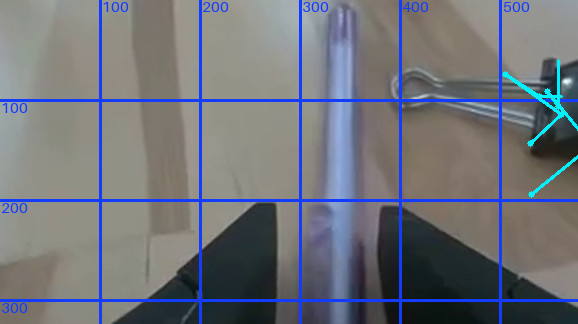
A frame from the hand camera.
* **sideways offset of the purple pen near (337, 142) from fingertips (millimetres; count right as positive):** 5
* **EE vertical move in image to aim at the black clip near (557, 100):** up
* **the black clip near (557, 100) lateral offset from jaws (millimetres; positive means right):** 59
